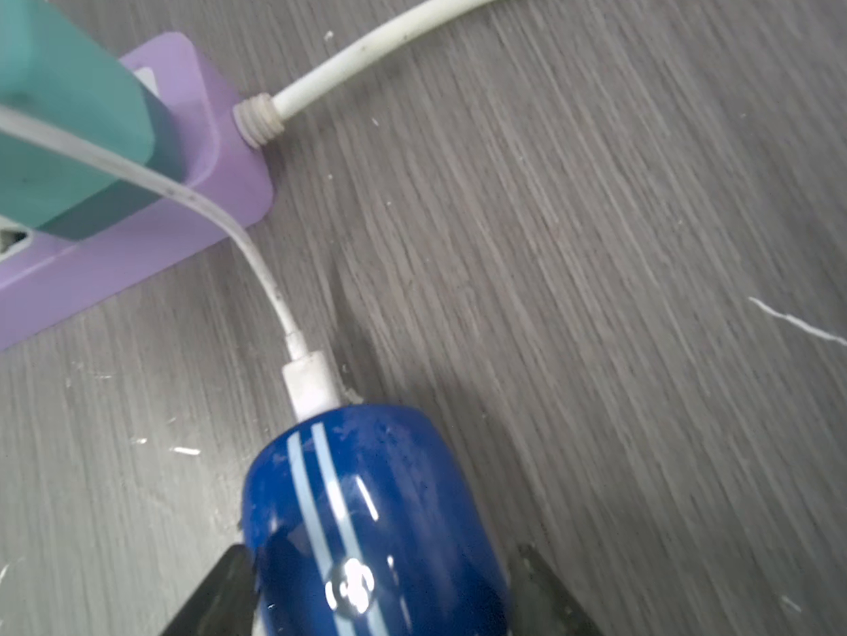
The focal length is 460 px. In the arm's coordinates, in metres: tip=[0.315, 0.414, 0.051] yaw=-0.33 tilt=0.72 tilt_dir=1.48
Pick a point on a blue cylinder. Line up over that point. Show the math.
Blue cylinder: pixel (385, 592)
Spot straight below the gripper: (399, 565)
Gap right in the picture: about 0.001 m
Gap up in the picture: about 0.000 m
Picture right, in the arm's axes = (cos(yaw), sin(yaw)) = (cos(-0.33), sin(-0.33)) = (0.946, -0.324)
Picture up, in the arm's axes = (-sin(yaw), cos(yaw)) = (0.324, 0.946)
Move = gap right * picture right + gap up * picture up = 0.001 * (0.946, -0.324) + 0.000 * (0.324, 0.946) = (0.001, 0.000) m
New position = tip + move = (0.315, 0.414) + (0.001, 0.000) = (0.316, 0.414) m
Distance to move = sqrt(0.001^2 + 0.000^2) = 0.001 m
Lined up already (within 0.02 m)? 0.001 < 0.02, so yes
